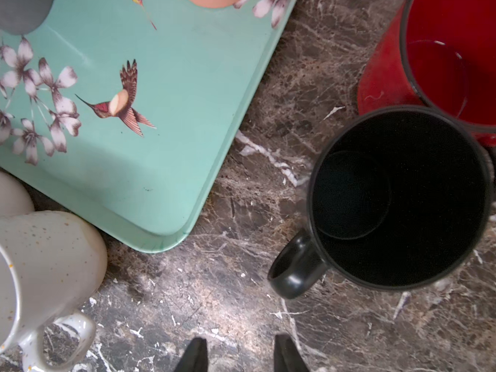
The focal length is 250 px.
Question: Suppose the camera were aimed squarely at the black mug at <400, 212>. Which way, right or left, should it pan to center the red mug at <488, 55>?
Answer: right

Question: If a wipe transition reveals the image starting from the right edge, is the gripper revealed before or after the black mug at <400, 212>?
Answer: after

